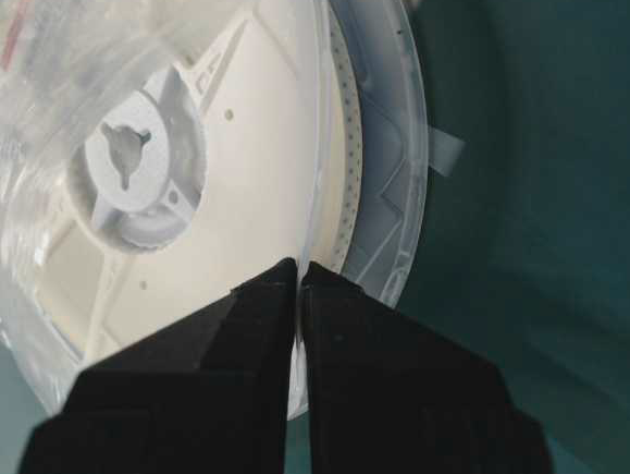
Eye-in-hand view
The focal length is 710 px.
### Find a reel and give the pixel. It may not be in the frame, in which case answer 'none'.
[237, 148]

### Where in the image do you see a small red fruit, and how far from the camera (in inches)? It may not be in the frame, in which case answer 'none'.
none

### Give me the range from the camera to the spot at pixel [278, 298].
Approx. 4.8 in.

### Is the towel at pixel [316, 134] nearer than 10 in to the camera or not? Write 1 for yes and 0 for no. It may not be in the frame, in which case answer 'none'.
none

